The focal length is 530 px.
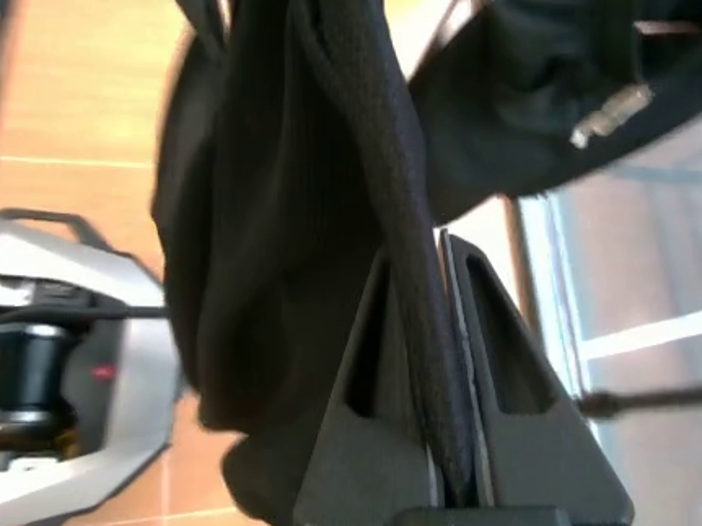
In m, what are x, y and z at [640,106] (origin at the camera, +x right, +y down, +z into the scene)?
(0.323, -0.174, 0.559)

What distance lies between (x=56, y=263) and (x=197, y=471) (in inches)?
20.73

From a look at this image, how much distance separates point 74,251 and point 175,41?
2.358 ft

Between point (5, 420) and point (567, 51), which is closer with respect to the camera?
point (567, 51)

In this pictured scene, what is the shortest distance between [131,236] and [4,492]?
58.5 cm

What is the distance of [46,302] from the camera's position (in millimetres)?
985

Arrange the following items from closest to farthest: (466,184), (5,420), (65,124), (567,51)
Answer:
1. (567,51)
2. (466,184)
3. (5,420)
4. (65,124)

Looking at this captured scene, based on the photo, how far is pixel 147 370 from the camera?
3.194 ft

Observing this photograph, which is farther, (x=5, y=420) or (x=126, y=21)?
(x=126, y=21)

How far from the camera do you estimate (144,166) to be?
1.321m

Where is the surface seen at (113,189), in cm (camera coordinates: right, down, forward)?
(-55.9, -17.3, 128.9)

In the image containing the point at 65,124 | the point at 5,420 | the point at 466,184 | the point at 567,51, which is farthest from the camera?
the point at 65,124

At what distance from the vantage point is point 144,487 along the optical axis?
1.131 metres

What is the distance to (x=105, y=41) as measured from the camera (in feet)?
4.588

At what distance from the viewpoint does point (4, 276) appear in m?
0.974

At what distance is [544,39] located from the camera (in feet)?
1.404

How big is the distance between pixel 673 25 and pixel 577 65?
15.4 centimetres

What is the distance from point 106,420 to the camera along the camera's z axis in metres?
0.935

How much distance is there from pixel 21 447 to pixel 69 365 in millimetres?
170

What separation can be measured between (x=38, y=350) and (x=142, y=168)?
0.528 metres

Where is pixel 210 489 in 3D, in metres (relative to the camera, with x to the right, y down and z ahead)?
(-0.302, 0.495, 1.154)

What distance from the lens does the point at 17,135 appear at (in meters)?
1.275

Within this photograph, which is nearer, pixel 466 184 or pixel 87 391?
pixel 466 184
